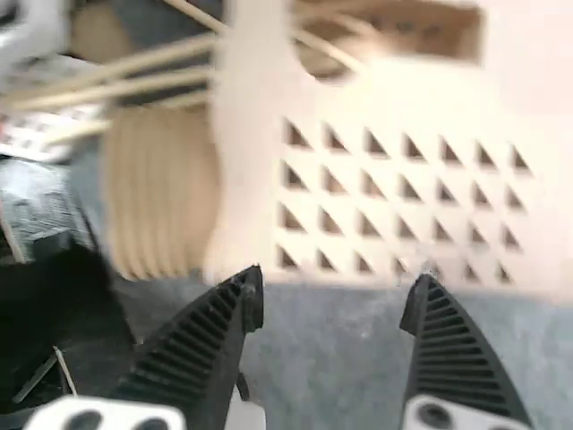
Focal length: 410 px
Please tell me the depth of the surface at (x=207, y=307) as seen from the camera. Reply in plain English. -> The depth of the surface at (x=207, y=307) is 10.5 centimeters.
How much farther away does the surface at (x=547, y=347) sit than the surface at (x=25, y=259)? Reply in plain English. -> From the camera, the surface at (x=547, y=347) is more distant than the surface at (x=25, y=259) by 4.4 centimeters.
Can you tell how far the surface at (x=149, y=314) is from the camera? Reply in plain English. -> The distance from the camera to the surface at (x=149, y=314) is 22.6 centimeters.
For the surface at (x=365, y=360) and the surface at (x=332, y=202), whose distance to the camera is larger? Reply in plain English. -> For the surface at (x=365, y=360) versus the surface at (x=332, y=202), the deeper object is the surface at (x=365, y=360).
